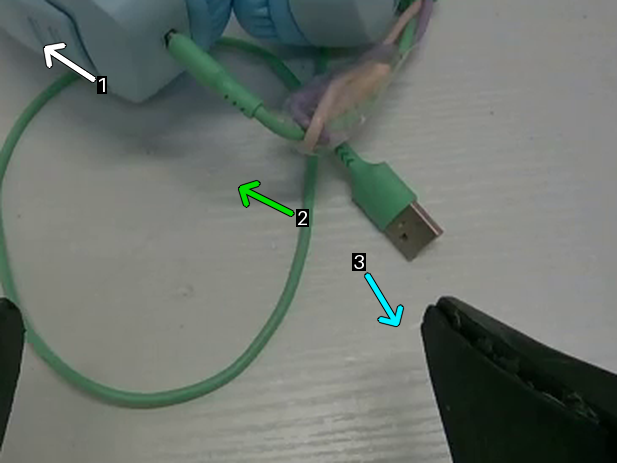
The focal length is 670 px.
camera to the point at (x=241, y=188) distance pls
Approximately 21.5 cm.
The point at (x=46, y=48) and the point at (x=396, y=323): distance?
They're about 12.9 cm apart.
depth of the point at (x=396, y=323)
It's about 19.8 cm away.
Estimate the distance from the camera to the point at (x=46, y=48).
Around 18.4 cm.
